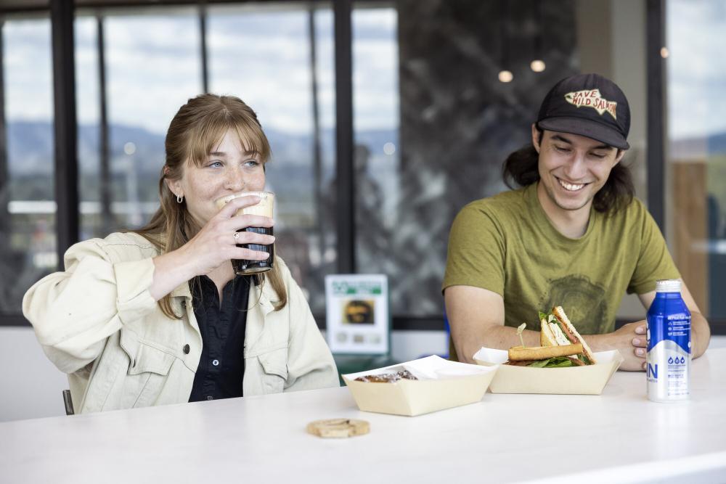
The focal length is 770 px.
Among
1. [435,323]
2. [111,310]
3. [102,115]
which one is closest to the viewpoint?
[111,310]

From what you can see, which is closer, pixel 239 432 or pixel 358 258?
pixel 239 432

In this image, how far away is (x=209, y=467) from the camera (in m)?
1.06

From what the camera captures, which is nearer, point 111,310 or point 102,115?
point 111,310

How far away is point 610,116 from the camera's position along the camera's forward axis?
2035 millimetres

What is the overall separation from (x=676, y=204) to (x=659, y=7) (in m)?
1.01

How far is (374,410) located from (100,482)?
0.50m

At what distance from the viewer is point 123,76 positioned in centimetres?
568

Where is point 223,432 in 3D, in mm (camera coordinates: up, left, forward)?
(-310, 226, 1245)

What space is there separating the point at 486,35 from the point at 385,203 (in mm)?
1194

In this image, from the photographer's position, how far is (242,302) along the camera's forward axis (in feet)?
6.28

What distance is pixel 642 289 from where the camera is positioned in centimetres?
231

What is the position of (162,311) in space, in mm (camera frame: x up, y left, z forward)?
(-161, 463, 1770)

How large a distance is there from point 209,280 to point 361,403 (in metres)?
0.68

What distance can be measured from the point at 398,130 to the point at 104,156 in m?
2.28

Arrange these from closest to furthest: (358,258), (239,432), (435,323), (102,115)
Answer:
(239,432) < (435,323) < (358,258) < (102,115)

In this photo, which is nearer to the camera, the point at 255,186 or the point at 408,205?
the point at 255,186

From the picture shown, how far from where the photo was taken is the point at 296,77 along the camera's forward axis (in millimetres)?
5332

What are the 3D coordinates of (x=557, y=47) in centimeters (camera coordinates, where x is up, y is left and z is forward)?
(117, -116, 460)

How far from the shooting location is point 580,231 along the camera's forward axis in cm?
226

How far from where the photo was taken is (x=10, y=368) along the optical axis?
407 centimetres

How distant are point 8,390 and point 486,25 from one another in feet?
11.2

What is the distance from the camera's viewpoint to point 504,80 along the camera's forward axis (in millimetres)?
4613
